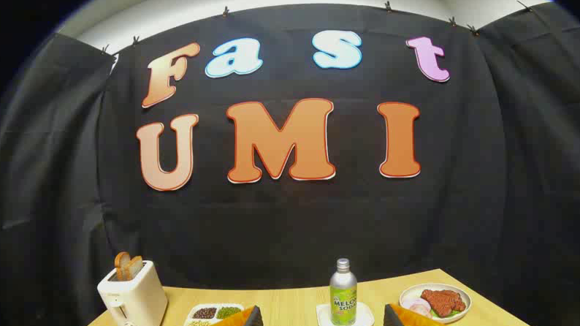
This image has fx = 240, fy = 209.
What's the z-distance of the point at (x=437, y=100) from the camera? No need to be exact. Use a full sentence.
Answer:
Relative to the camera, the point at (x=437, y=100) sits at a depth of 0.78 m.
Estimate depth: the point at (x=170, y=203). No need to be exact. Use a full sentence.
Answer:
The camera sees the point at (x=170, y=203) at a depth of 0.81 m.
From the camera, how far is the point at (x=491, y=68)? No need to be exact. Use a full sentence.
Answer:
The camera depth at the point at (x=491, y=68) is 0.73 m.
